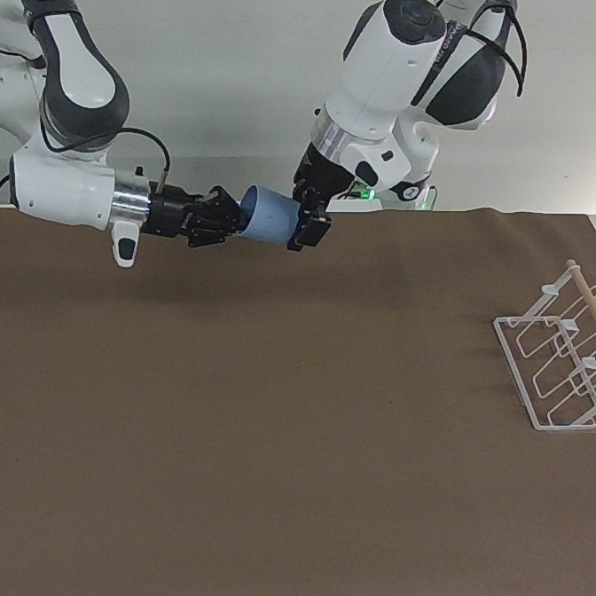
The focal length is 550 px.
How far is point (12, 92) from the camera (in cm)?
107.2
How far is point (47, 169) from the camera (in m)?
0.691
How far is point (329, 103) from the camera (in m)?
0.639
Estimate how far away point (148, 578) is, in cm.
79.2
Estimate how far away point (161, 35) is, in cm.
154.1
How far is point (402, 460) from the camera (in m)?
0.906
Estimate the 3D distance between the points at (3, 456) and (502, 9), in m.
0.954
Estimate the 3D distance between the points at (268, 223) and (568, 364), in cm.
66.0
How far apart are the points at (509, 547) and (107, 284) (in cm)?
83.8
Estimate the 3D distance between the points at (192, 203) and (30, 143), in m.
0.225
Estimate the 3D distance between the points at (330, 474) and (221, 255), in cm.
50.7
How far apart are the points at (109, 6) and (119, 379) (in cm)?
107.3
